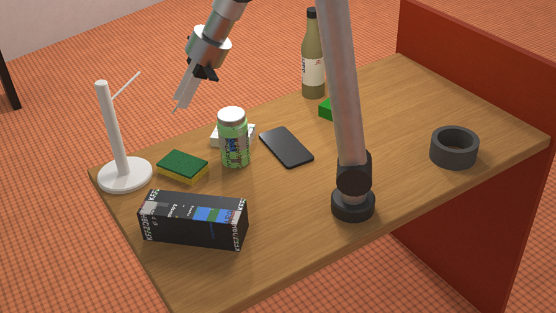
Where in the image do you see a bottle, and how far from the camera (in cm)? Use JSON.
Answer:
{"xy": [312, 59], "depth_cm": 139.1}

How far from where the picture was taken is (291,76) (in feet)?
9.633

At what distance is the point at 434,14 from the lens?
4.811 ft

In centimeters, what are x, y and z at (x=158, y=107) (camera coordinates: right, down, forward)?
(-57.6, -23.8, 275.9)

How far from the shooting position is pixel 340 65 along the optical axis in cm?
91.5

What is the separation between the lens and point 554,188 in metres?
2.183

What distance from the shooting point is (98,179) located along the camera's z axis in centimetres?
122.0

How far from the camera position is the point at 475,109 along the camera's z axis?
139.5 centimetres

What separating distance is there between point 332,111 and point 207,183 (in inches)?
14.32

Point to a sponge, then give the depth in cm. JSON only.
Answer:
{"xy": [182, 167], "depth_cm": 122.2}

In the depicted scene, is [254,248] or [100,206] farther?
[100,206]

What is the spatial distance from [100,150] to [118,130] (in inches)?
55.40

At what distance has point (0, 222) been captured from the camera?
7.094ft

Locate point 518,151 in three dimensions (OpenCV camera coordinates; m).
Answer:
(0.529, -0.012, 1.259)

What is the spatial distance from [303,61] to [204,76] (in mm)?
482

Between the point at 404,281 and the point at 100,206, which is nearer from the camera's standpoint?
the point at 404,281

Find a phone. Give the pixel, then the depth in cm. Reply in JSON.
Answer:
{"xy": [286, 148], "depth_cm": 129.0}

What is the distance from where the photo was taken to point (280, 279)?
3.290 ft

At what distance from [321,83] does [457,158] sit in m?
0.407

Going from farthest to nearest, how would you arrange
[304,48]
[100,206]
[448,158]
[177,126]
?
1. [177,126]
2. [100,206]
3. [304,48]
4. [448,158]
